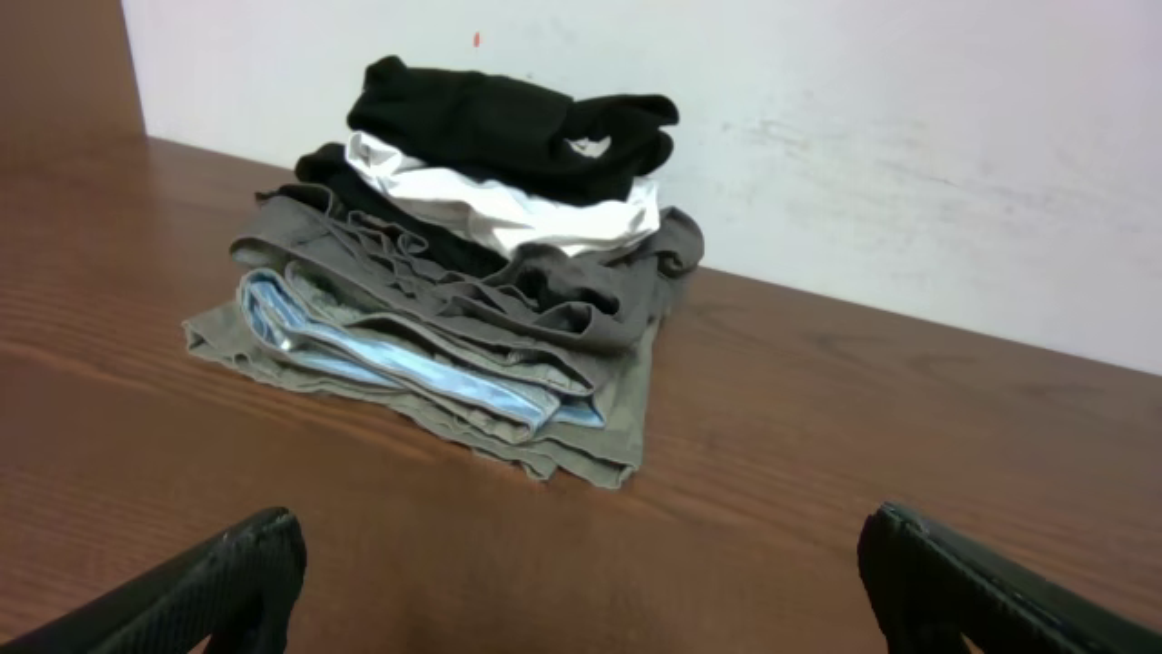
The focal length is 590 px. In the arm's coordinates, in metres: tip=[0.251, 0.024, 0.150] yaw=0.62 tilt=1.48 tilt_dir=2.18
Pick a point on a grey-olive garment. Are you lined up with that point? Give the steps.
Grey-olive garment: at (594, 453)
Where the gripper would land if it went straight down: below the picture
Offset right in the picture ≈ 0.038 m
Offset up in the picture ≈ 0.178 m
Picture right, in the arm's axes = (cos(yaw), sin(yaw)) = (cos(0.62), sin(0.62)) = (0.814, 0.581)
Picture up, in the arm's axes = (-sin(yaw), cos(yaw)) = (-0.581, 0.814)
Move = offset right · picture right + offset up · picture up = 0.038 · (0.814, 0.581) + 0.178 · (-0.581, 0.814) = (-0.072, 0.167) m
Goal = tip + move = (0.251, 0.024) + (-0.072, 0.167) = (0.179, 0.191) m
Distance to move = √((-0.072)² + 0.167²) = 0.182 m
Lined up (within 0.02 m)? 0.182 ≥ 0.02, so no
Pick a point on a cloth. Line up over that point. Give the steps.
Cloth: at (498, 217)
Where the gripper would land if it went straight down: below the picture
Offset right in the picture ≈ -0.042 m
Offset up in the picture ≈ 0.282 m
Picture right, in the arm's axes = (cos(yaw), sin(yaw)) = (cos(0.62), sin(0.62)) = (0.814, 0.581)
Picture up, in the arm's axes = (-sin(yaw), cos(yaw)) = (-0.581, 0.814)
Move = offset right · picture right + offset up · picture up = -0.042 · (0.814, 0.581) + 0.282 · (-0.581, 0.814) = (-0.198, 0.205) m
Goal = tip + move = (0.251, 0.024) + (-0.198, 0.205) = (0.053, 0.229) m
Distance to move = √((-0.198)² + 0.205²) = 0.285 m
Already lined up (within 0.02 m)? 0.285 ≥ 0.02, so no
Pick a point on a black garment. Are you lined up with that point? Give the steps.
Black garment: at (482, 124)
Where the gripper would land if it went straight down: below the picture
Offset right in the picture ≈ -0.066 m
Offset up in the picture ≈ 0.337 m
Picture right, in the arm's axes = (cos(yaw), sin(yaw)) = (cos(0.62), sin(0.62)) = (0.814, 0.581)
Picture up, in the arm's axes = (-sin(yaw), cos(yaw)) = (-0.581, 0.814)
Move = offset right · picture right + offset up · picture up = -0.066 · (0.814, 0.581) + 0.337 · (-0.581, 0.814) = (-0.250, 0.236) m
Goal = tip + move = (0.251, 0.024) + (-0.250, 0.236) = (0.001, 0.260) m
Distance to move = √((-0.250)² + 0.236²) = 0.344 m
Lined up (within 0.02 m)? 0.344 ≥ 0.02, so no
